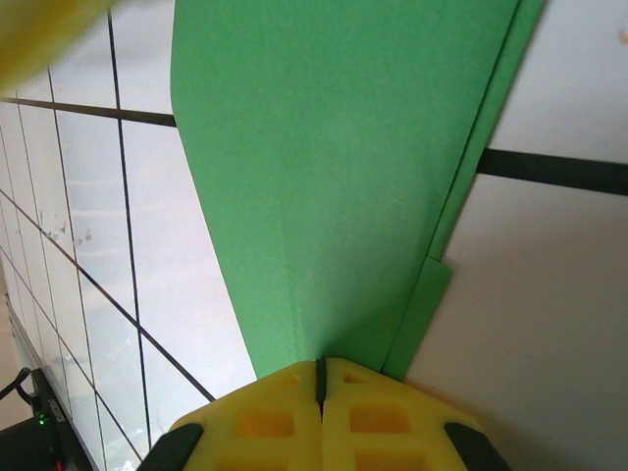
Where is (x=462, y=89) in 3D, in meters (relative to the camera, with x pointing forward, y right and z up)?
(0.060, 0.023, 0.023)

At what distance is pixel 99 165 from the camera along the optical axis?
188mm

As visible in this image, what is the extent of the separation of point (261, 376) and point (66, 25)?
10.0 centimetres

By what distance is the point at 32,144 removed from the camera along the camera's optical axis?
28.2 cm

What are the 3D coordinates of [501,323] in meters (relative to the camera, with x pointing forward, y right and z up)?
(0.064, 0.031, -0.014)

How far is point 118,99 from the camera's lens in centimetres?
15.7

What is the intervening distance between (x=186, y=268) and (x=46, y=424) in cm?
40.0

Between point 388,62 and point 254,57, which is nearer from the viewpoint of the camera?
point 388,62

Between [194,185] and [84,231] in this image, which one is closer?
[194,185]

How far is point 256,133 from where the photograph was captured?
97 mm

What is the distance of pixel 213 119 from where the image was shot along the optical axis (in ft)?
0.359

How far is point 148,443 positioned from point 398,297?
20.7 centimetres

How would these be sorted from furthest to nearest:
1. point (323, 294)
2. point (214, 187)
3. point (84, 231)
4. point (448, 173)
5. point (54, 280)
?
point (54, 280) > point (84, 231) > point (214, 187) > point (323, 294) > point (448, 173)

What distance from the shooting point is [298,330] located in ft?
0.329

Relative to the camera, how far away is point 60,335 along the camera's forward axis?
346 mm

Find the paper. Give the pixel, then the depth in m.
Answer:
[343,177], 0.080 m

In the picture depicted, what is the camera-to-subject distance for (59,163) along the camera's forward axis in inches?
9.42

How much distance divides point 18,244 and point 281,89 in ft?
1.520
